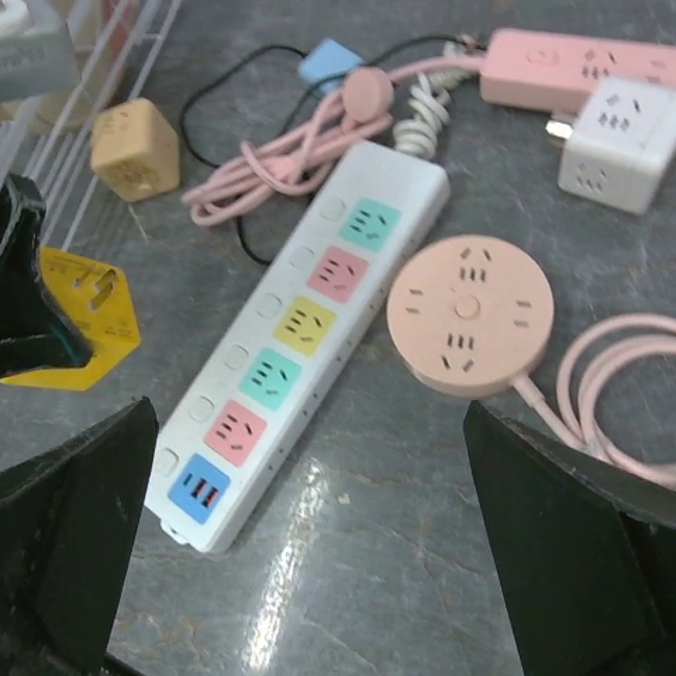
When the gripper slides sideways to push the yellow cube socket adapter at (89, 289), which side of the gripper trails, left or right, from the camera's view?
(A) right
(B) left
(A) right
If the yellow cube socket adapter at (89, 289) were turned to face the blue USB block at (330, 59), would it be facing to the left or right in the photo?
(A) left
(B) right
(B) right
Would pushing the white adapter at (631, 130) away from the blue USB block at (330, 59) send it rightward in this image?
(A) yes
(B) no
(A) yes
